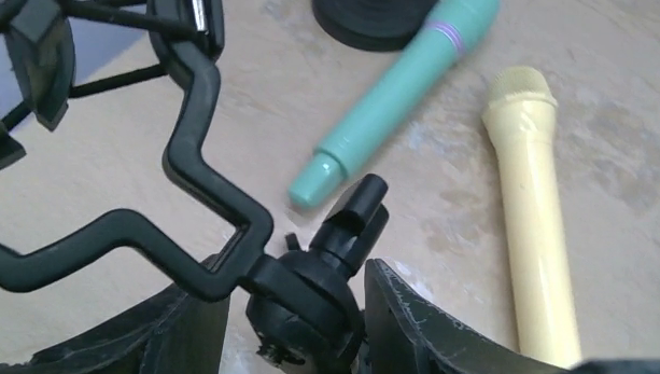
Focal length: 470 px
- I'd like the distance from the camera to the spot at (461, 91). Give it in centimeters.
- It's 37.0 cm away.
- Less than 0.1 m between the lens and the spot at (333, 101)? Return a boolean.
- False
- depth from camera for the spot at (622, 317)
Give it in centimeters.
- I'd say 29.7 cm.
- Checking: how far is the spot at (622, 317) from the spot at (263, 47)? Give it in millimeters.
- It comes to 319 mm.
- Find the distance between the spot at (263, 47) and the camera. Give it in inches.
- Approximately 14.7 in.
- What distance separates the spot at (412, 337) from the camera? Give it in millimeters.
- Approximately 82 mm.
